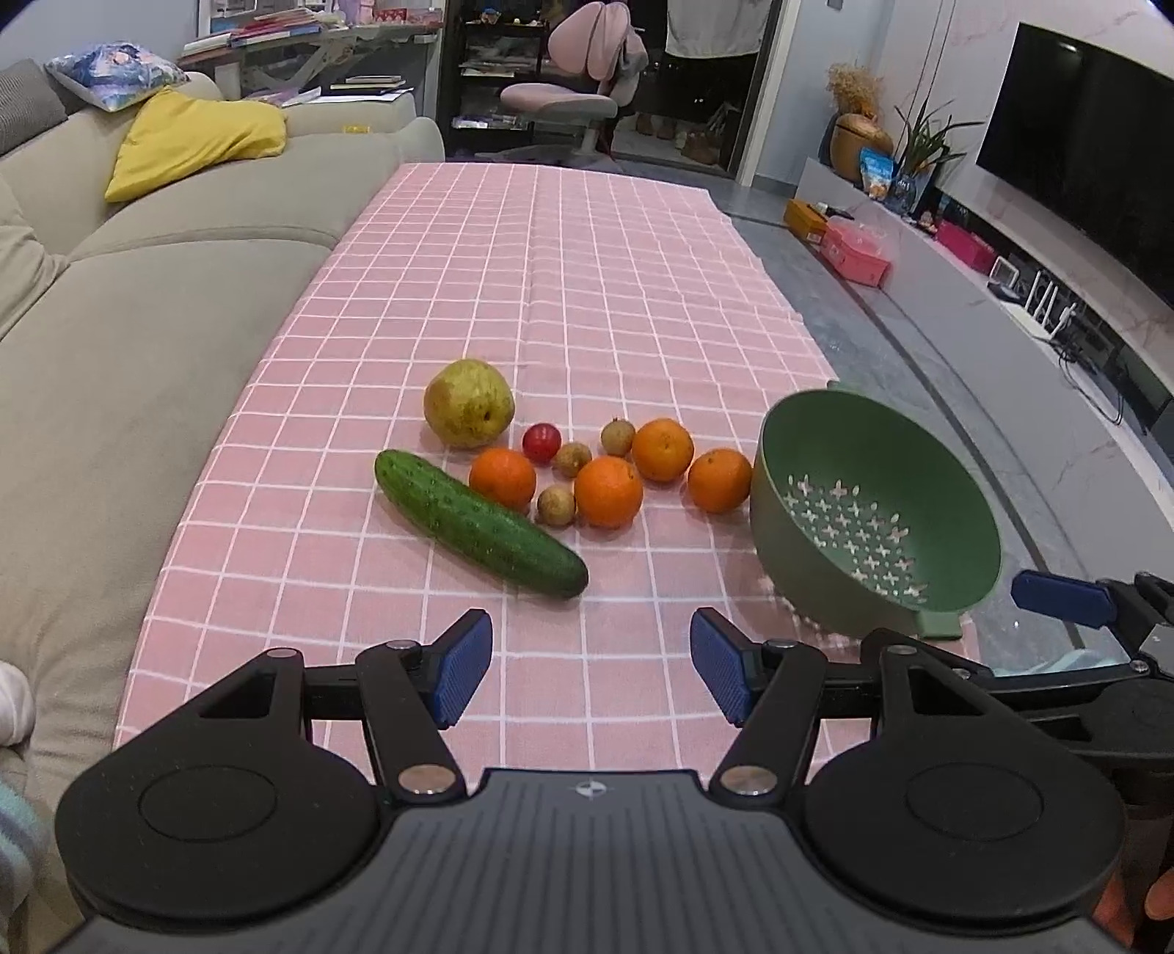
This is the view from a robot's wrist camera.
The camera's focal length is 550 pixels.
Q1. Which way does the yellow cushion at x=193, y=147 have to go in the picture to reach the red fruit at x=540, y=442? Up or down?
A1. down

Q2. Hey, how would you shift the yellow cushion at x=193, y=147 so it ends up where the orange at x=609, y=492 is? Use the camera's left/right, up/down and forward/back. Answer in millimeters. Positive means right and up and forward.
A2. [+872, -743, -423]

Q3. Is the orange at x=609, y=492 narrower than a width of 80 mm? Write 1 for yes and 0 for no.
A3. 1

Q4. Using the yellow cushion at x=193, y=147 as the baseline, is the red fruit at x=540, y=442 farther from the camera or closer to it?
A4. closer

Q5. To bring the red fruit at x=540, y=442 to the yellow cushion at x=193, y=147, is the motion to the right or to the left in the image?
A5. left

